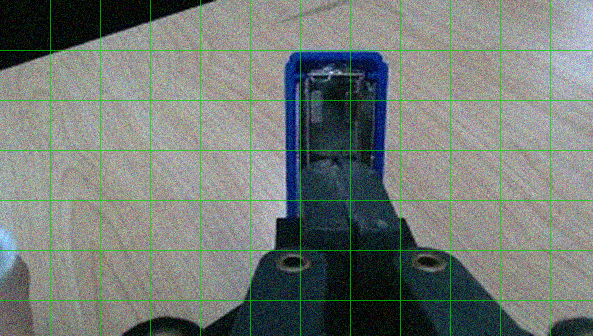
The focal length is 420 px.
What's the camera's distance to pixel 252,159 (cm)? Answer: 24.5
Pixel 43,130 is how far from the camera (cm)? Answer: 27.6
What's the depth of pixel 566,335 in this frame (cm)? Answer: 5.5
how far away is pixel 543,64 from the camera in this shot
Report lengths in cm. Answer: 29.0
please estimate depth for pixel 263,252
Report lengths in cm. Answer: 20.2
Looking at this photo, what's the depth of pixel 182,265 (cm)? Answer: 20.0
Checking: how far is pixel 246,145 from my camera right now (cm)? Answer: 25.4
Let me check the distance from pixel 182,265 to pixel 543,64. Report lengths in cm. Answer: 27.1
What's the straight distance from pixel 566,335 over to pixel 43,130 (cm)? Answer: 30.3
